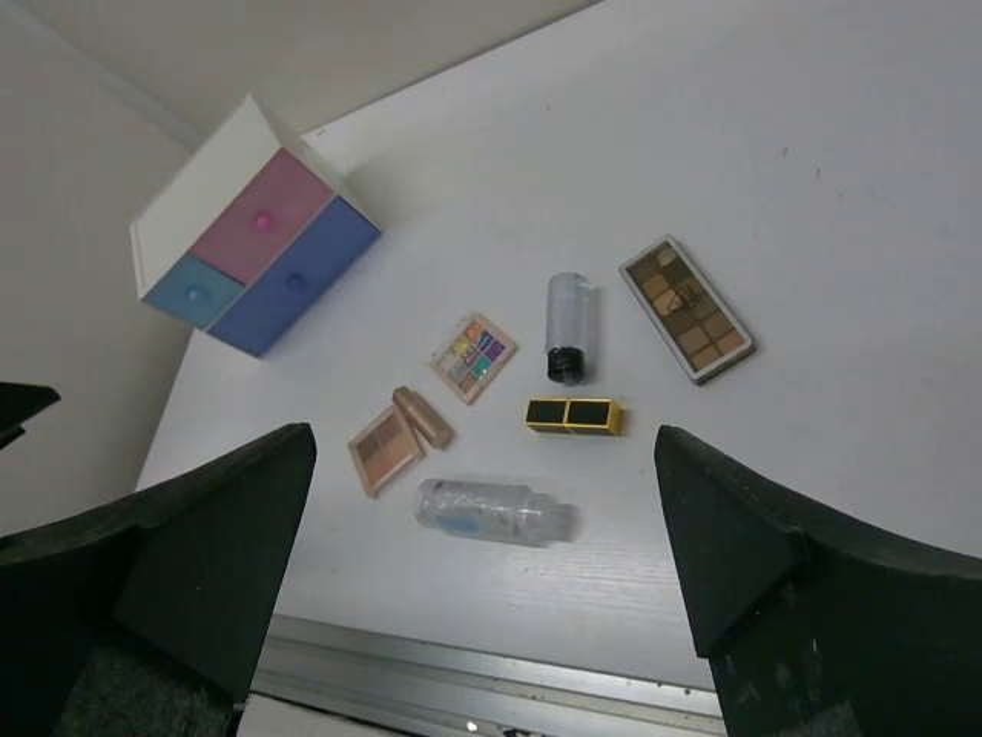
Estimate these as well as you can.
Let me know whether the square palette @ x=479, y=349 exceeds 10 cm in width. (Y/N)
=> N
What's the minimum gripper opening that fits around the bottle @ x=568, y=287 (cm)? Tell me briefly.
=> Approximately 3.2 cm.
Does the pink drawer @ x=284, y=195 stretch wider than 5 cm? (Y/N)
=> Y
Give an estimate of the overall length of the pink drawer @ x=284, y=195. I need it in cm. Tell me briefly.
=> I'd guess 14.8 cm.
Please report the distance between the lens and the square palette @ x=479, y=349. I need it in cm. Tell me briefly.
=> That's 57.0 cm.
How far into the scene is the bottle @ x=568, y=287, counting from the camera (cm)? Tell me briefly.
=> Estimated at 51.4 cm.
